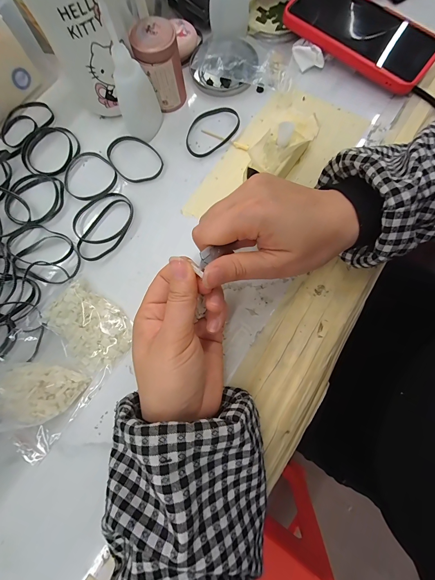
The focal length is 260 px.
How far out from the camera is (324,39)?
28.6 cm

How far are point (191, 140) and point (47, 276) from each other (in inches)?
8.42

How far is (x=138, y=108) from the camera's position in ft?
0.866

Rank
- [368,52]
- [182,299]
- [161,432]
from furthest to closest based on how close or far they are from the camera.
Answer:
[368,52], [182,299], [161,432]

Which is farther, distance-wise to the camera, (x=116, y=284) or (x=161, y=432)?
(x=116, y=284)

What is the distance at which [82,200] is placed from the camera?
0.279 metres

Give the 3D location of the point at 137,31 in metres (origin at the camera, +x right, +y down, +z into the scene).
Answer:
(-0.076, -0.244, 0.246)

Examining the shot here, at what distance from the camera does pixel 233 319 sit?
24.6 centimetres

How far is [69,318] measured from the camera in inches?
9.60

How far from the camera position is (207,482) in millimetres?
156

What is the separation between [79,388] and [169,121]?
0.298 m

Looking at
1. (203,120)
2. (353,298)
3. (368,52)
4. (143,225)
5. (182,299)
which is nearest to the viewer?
(182,299)

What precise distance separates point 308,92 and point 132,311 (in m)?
0.315

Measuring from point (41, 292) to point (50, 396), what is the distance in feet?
0.332

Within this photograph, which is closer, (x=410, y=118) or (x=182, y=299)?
(x=182, y=299)

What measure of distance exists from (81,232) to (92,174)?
70 mm

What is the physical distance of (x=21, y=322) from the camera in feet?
0.815

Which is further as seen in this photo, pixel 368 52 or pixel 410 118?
pixel 368 52

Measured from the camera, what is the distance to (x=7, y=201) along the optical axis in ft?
0.931

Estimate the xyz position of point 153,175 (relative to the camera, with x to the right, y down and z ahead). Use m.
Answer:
(-0.070, -0.125, 0.285)

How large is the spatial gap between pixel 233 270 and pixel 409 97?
1.016 feet

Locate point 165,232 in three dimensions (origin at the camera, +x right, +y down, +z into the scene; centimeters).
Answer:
(-5.4, -6.0, 27.1)

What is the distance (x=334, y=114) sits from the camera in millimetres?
294
